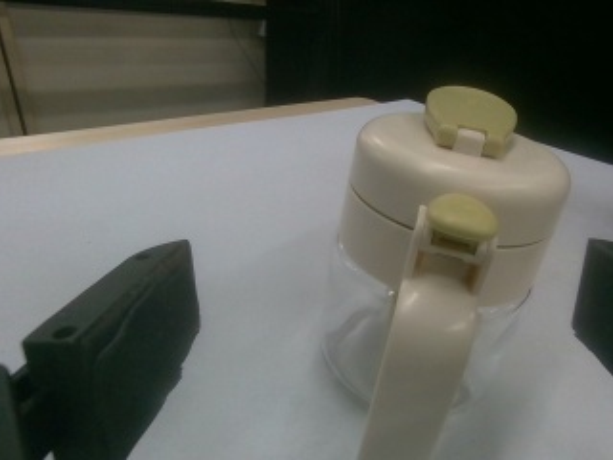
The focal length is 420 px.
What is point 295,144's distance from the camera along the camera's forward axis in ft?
1.499

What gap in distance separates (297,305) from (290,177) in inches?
6.83

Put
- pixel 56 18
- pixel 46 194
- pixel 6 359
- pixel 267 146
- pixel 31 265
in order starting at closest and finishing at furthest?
pixel 6 359 < pixel 31 265 < pixel 46 194 < pixel 267 146 < pixel 56 18

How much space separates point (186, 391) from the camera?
18.5 centimetres

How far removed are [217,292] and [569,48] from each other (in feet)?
2.359

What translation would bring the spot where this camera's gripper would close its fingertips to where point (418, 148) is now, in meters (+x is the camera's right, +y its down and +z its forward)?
(0.017, -0.034, 0.021)

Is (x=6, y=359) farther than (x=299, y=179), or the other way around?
(x=299, y=179)

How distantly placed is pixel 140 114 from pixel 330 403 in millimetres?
1627

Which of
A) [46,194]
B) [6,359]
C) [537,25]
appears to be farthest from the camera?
[537,25]

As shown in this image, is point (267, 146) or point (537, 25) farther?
point (537, 25)

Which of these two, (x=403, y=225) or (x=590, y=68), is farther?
(x=590, y=68)

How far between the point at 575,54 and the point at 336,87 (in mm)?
867

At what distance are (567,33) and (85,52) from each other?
1370 millimetres

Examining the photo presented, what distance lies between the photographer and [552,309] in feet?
0.833

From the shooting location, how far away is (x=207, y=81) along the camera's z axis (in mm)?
1718

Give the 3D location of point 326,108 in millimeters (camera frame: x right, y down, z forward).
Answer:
(34, -197, 675)

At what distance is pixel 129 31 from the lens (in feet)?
4.710

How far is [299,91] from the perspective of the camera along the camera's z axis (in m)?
1.652

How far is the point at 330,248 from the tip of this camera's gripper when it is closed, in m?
0.179

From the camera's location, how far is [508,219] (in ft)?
0.401

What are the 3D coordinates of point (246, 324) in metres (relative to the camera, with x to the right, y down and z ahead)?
(-0.031, 0.050, 0.223)

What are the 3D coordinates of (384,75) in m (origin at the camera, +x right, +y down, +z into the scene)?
(0.216, -0.428, 1.137)

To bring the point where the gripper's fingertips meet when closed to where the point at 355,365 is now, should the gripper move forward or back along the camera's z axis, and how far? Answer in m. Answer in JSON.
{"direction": "forward", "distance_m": 0.067}

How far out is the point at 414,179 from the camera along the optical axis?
127 millimetres

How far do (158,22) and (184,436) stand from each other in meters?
1.604

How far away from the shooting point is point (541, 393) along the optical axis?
0.646 ft

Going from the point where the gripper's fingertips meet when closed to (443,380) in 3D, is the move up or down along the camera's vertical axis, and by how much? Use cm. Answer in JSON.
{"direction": "down", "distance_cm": 2.9}
